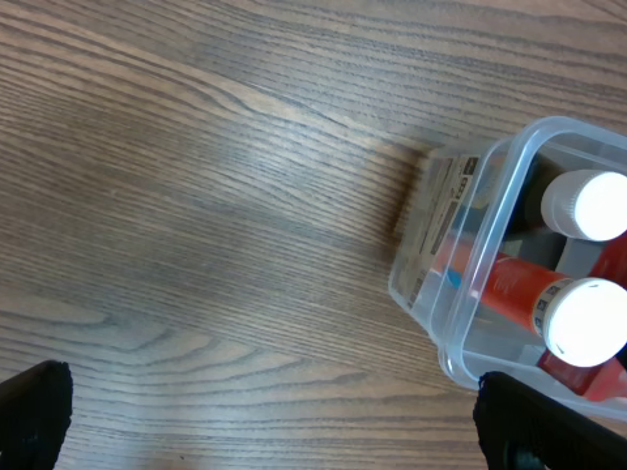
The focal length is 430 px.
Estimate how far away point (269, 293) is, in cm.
28.2
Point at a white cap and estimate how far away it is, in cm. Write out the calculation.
Position in the image: (591, 196)
Endpoints: (586, 239), (593, 169)
Span in pixels = √((593 − 586)² + (239 − 169)²) = 70 px
True span ≈ 2.9 cm
Distance from the camera = focal length × true span / span in pixels = 430 × 2.9 / 70 = 17.8 cm
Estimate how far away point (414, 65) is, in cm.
26.7
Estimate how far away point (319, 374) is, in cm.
29.9
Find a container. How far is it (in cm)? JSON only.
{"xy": [469, 187], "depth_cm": 21.3}
